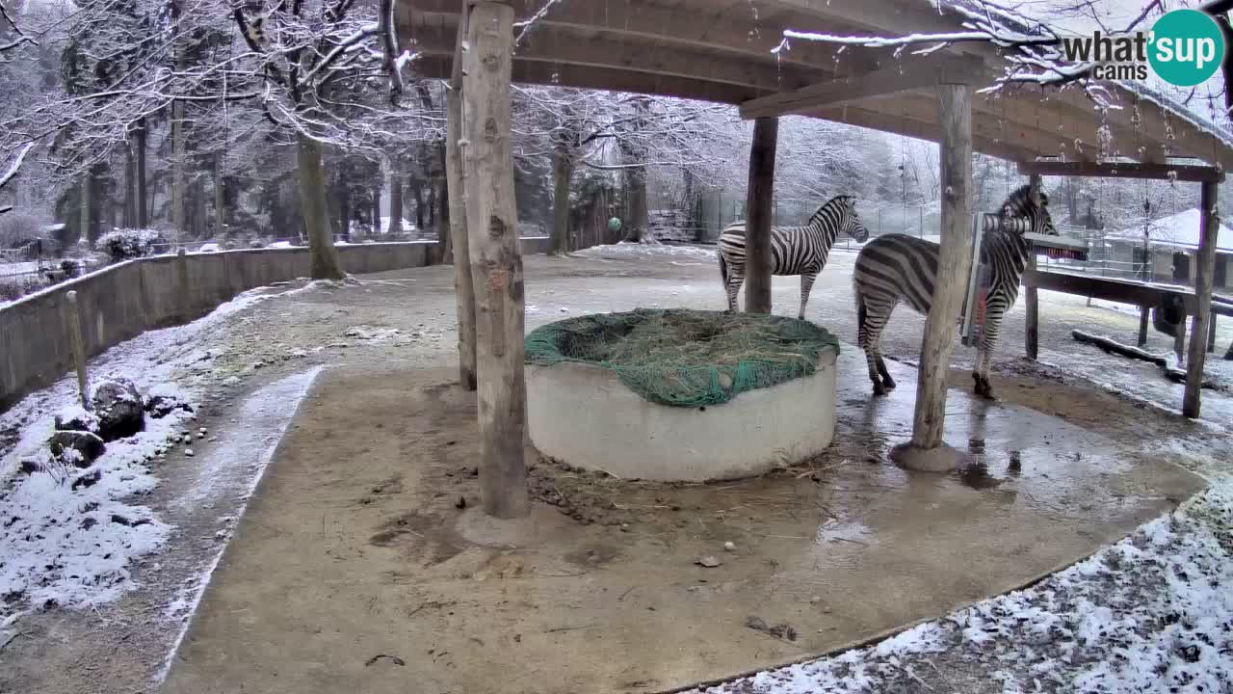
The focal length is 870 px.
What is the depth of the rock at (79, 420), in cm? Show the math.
Edges: (54, 417), (98, 420)
Physical span ≈ 32.4 cm
Apparent span = √((98 − 54)² + (420 − 417)²) = 44 px
Distance = focal length × physical span / apparent span = 870 × 32.4 / 44 = 640.6 cm
